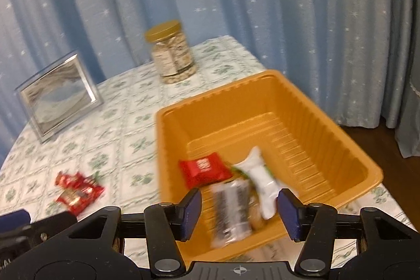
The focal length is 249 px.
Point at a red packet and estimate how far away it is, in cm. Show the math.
Location: (204, 169)
Edge pixels: (202, 157), (209, 184)
Size in pixels = sqrt((209 - 202)^2 + (184 - 157)^2) = 28 px
Physical size ≈ 3.8 cm
Depth = focal length * physical size / size in pixels = 249 * 3.8 / 28 = 33.8 cm
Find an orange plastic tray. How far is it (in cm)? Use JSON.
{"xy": [350, 150], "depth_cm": 24.1}
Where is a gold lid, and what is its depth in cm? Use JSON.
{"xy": [164, 31], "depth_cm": 52.0}
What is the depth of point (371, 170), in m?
0.215
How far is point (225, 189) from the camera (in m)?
0.294
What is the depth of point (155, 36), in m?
0.524
